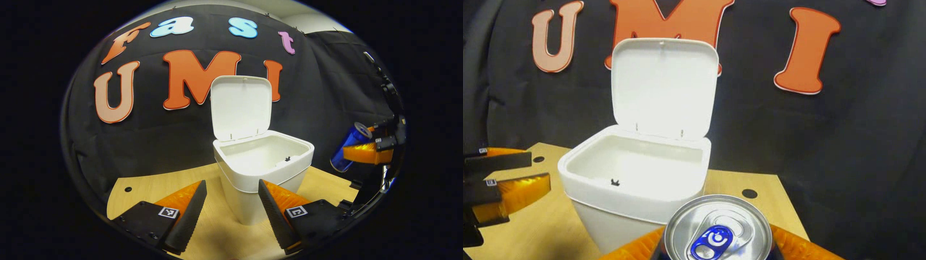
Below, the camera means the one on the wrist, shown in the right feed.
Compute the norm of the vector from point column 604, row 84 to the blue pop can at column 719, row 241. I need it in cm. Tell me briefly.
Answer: Straight line: 63.6 centimeters.
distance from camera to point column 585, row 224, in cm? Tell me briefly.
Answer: Roughly 26.0 centimeters from the viewpoint.
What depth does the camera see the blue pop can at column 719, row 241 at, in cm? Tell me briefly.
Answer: Somewhere near 10.3 centimeters.
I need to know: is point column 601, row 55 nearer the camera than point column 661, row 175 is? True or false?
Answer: false
